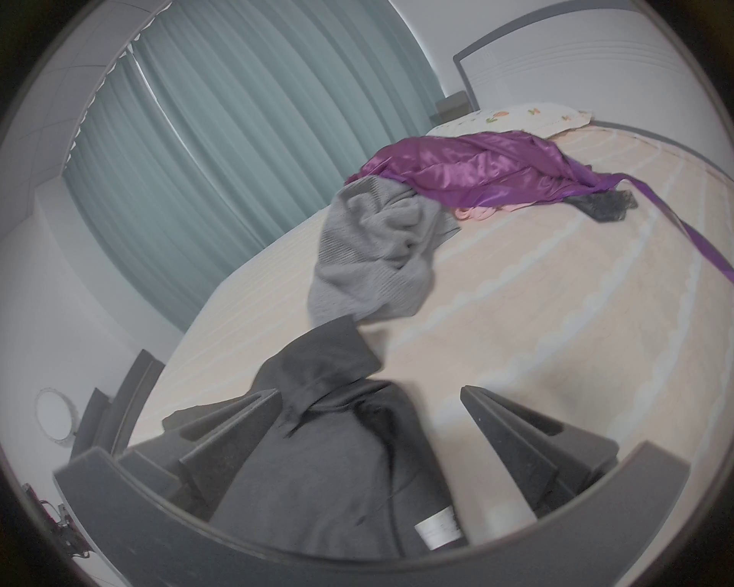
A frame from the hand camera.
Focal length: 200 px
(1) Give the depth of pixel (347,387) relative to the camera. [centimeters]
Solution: approximately 14.4 cm
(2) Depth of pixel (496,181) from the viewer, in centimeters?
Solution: approximately 22.4 cm
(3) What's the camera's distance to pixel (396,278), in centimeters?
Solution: approximately 17.3 cm
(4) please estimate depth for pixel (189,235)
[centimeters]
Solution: approximately 123.8 cm
